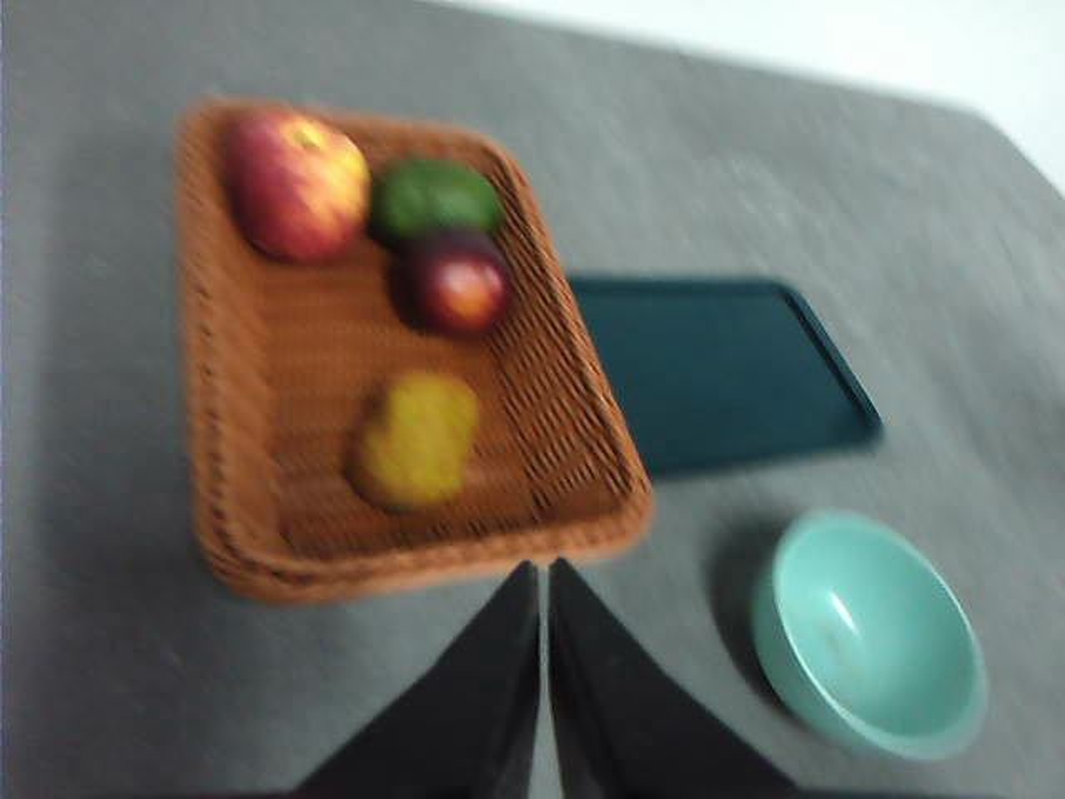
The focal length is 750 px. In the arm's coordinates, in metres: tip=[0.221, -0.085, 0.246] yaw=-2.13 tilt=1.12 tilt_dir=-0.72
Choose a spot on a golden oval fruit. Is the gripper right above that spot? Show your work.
Golden oval fruit: pixel (411, 438)
Going straight down, the gripper lands: below the picture
Offset right in the picture ~ -0.010 m
Offset up in the picture ~ 0.151 m
Picture right, in the arm's axes = (cos(yaw), sin(yaw)) = (cos(-2.13), sin(-2.13)) = (-0.531, -0.848)
Picture up, in the arm's axes = (-sin(yaw), cos(yaw)) = (0.848, -0.531)
Move = offset right * picture right + offset up * picture up = -0.010 * (-0.531, -0.848) + 0.151 * (0.848, -0.531) = (0.133, -0.072) m
Goal = tip + move = (0.221, -0.085) + (0.133, -0.072) = (0.354, -0.157) m
Length of the move = sqrt(0.133**2 + (-0.072)**2) = 0.151 m
Lined up (within 0.02 m)? 0.151 >= 0.02, so no
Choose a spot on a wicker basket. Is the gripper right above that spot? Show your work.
Wicker basket: pixel (250, 501)
Going straight down, the gripper lands: below the picture
Offset right in the picture ~ -0.068 m
Offset up in the picture ~ 0.117 m
Picture right, in the arm's axes = (cos(yaw), sin(yaw)) = (cos(-2.13), sin(-2.13)) = (-0.531, -0.848)
Picture up, in the arm's axes = (-sin(yaw), cos(yaw)) = (0.848, -0.531)
Move = offset right * picture right + offset up * picture up = -0.068 * (-0.531, -0.848) + 0.117 * (0.848, -0.531) = (0.135, -0.004) m
Goal = tip + move = (0.221, -0.085) + (0.135, -0.004) = (0.356, -0.089) m
Length of the move = sqrt(0.135**2 + (-0.004)**2) = 0.135 m
Lined up (within 0.02 m)? 0.135 >= 0.02, so no
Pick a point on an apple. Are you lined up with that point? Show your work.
Apple: pixel (298, 183)
Going straight down, the gripper lands: below the picture
Offset right in the picture ~ -0.086 m
Offset up in the picture ~ 0.277 m
Picture right, in the arm's axes = (cos(yaw), sin(yaw)) = (cos(-2.13), sin(-2.13)) = (-0.531, -0.848)
Picture up, in the arm's axes = (-sin(yaw), cos(yaw)) = (0.848, -0.531)
Move = offset right * picture right + offset up * picture up = -0.086 * (-0.531, -0.848) + 0.277 * (0.848, -0.531) = (0.281, -0.074) m
Goal = tip + move = (0.221, -0.085) + (0.281, -0.074) = (0.502, -0.159) m
Length of the move = sqrt(0.281**2 + (-0.074)**2) = 0.291 m
Lined up (within 0.02 m)? 0.291 >= 0.02, so no
